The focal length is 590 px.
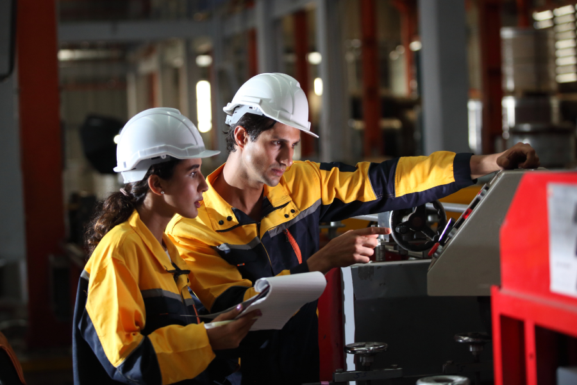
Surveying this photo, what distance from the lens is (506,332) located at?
117cm

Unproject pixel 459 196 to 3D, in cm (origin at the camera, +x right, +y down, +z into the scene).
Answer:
(115, 2, 400)

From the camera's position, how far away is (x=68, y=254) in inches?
185

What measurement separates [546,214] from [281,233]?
1083 millimetres

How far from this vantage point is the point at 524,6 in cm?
1254

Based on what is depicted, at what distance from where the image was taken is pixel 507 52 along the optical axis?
8484 millimetres

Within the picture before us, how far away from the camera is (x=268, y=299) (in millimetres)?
1434

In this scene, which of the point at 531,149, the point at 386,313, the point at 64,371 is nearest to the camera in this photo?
the point at 531,149

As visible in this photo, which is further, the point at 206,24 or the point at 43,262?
the point at 206,24

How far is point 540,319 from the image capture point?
1.05 meters

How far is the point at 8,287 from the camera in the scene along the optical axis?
211 inches

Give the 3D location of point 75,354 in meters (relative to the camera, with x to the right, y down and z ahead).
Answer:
(-0.54, 0.41, 1.49)

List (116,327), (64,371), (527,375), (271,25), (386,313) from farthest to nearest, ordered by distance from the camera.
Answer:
(271,25), (64,371), (386,313), (116,327), (527,375)

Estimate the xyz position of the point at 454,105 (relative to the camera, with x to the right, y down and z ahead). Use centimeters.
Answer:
(182, -95, 649)

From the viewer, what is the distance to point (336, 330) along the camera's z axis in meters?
2.25

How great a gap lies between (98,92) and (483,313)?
835 inches

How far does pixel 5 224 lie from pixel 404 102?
8985mm

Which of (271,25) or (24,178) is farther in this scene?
(271,25)

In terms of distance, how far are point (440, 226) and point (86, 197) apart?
3.70 m

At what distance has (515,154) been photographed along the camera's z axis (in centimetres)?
178

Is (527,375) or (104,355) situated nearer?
(527,375)

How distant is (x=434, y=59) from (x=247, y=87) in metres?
4.86

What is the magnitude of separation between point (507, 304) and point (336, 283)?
1.13 metres
